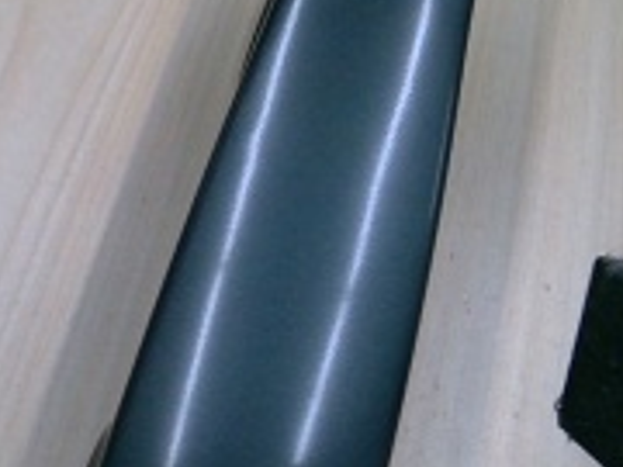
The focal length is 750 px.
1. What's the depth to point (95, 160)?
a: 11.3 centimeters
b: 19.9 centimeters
b
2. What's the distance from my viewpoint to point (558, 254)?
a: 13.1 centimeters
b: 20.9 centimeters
b
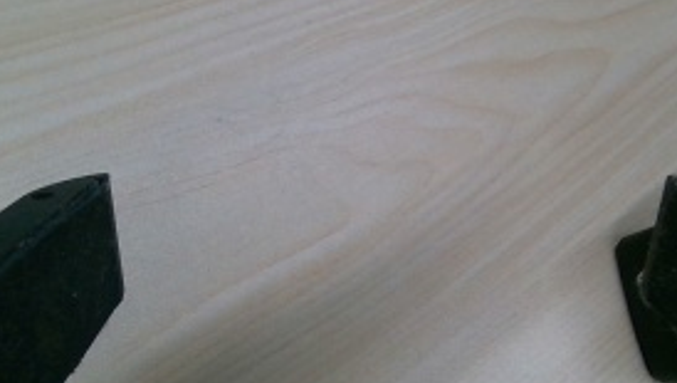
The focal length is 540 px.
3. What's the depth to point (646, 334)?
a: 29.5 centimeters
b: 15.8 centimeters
b
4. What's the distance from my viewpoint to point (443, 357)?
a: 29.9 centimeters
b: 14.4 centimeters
b
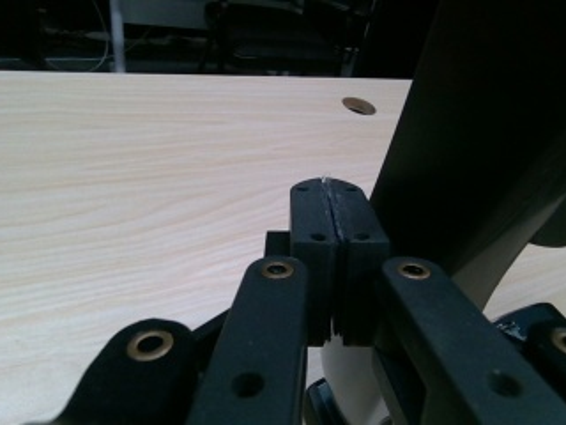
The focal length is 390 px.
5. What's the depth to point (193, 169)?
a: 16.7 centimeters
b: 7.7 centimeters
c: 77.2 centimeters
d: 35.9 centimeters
d
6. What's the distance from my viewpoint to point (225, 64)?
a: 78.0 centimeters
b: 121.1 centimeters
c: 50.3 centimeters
b
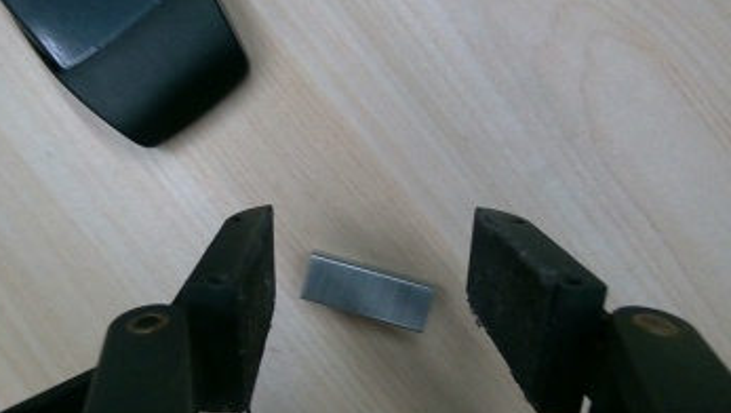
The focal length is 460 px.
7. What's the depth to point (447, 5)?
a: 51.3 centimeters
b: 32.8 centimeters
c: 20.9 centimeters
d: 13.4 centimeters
d
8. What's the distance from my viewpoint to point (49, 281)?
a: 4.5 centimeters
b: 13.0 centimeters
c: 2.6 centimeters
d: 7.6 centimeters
b
